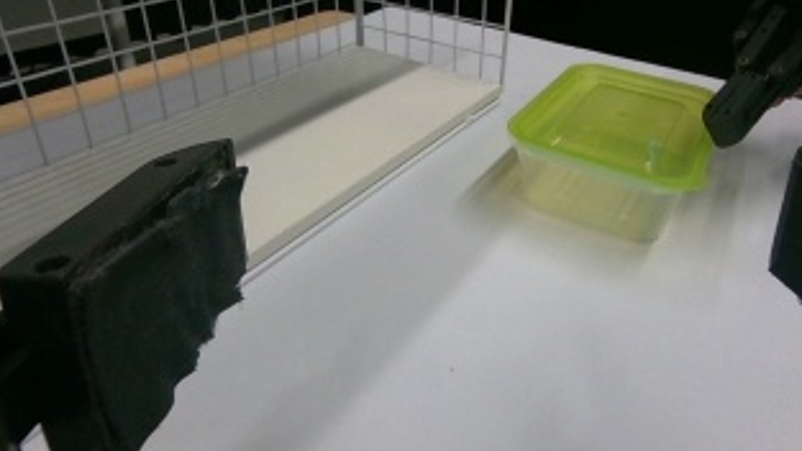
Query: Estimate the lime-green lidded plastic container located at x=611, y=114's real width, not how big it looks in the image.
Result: 0.109 m
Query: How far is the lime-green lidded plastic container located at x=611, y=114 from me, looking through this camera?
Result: 0.389 m
